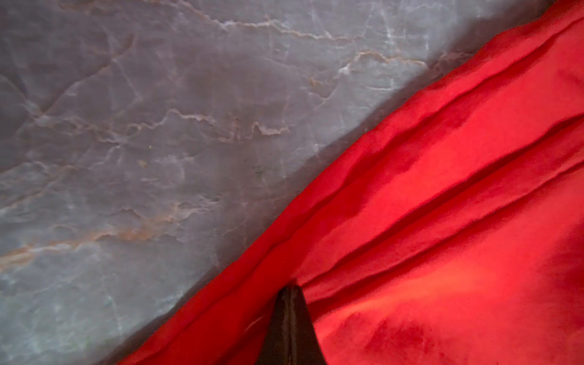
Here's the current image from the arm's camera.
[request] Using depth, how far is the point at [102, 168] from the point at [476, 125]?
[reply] 16.0 centimeters.
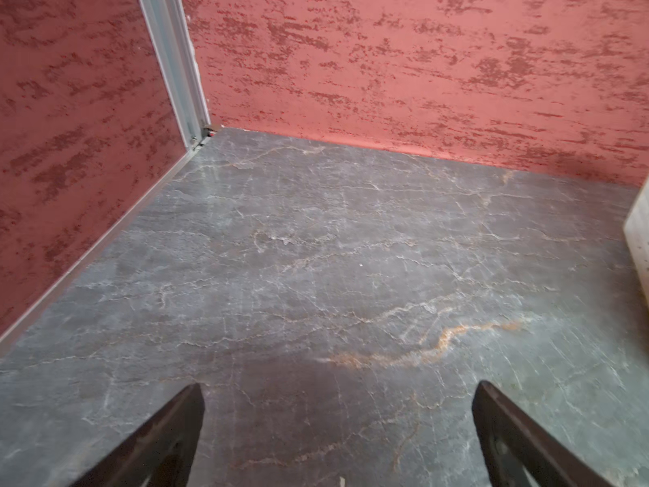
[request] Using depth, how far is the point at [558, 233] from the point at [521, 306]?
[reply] 12.9 centimeters.
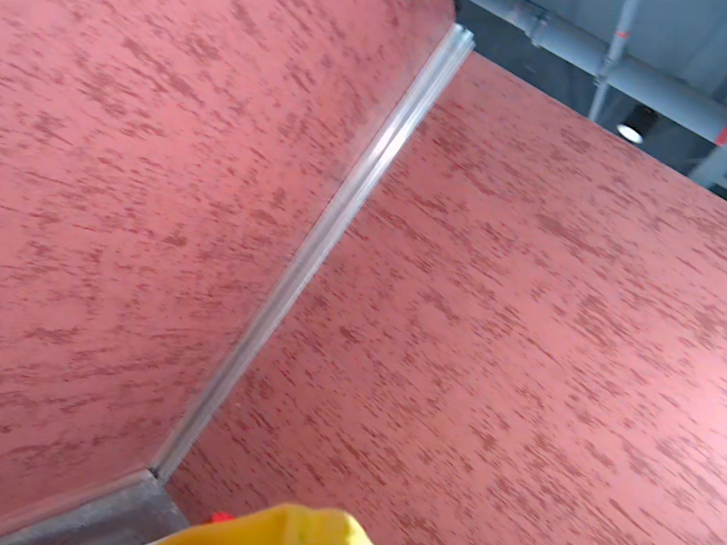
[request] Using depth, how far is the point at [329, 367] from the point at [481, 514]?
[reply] 33.3 centimeters.
